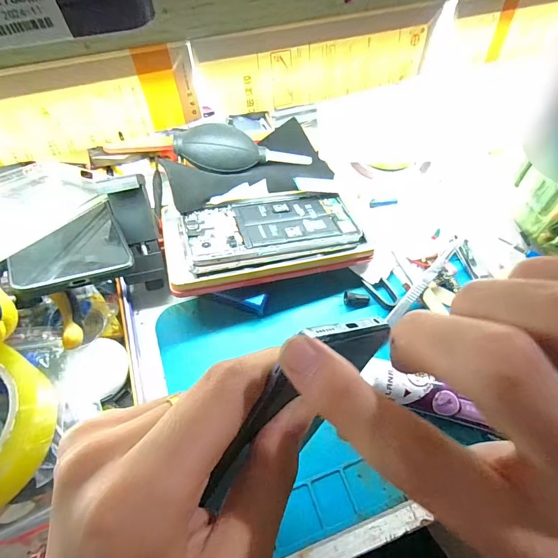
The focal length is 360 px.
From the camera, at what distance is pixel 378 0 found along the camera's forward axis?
0.212 metres

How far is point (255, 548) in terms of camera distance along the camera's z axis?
0.118 m

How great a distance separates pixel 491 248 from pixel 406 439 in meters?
0.292

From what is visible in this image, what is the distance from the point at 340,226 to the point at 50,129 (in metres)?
0.232

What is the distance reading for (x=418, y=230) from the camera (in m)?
0.354

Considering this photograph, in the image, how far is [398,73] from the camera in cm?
24.6

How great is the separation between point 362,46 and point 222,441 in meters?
0.236

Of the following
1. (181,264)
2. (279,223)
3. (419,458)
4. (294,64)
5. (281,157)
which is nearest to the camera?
(419,458)

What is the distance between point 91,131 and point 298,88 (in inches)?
5.04

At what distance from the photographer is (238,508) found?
0.401 ft

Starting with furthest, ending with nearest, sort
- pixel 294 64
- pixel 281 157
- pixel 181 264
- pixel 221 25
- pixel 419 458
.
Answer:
1. pixel 281 157
2. pixel 181 264
3. pixel 294 64
4. pixel 221 25
5. pixel 419 458

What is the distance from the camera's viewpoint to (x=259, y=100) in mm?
228

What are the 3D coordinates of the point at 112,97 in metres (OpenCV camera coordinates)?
(-0.092, -0.100, 0.198)

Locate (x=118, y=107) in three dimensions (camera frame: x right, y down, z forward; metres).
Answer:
(-0.090, -0.097, 0.203)

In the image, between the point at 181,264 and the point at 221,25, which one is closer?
the point at 221,25

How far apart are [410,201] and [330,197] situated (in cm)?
8.2

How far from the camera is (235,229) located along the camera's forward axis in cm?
32.6

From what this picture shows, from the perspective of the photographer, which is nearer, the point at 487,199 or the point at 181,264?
the point at 181,264

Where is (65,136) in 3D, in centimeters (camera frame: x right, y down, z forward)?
(-12.1, -8.1, 20.4)

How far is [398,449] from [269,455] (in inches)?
2.05

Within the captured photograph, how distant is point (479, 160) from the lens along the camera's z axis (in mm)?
338

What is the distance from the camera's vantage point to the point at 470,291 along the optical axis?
0.111m

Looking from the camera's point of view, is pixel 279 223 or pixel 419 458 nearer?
pixel 419 458
